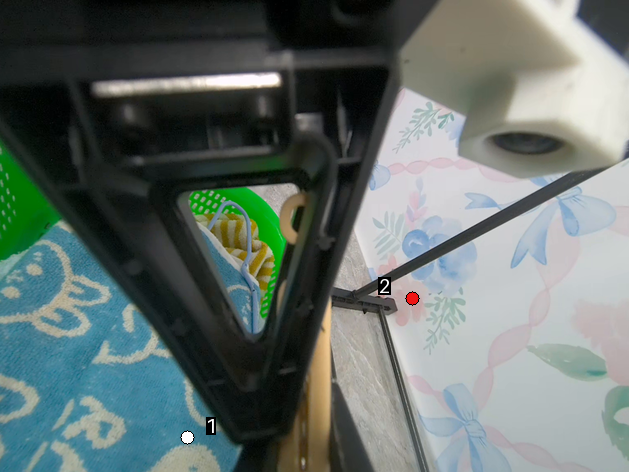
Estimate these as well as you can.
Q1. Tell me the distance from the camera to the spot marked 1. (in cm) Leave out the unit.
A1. 16

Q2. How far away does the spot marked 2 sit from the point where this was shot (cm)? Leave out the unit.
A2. 61

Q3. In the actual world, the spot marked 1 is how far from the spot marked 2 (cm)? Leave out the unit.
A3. 54

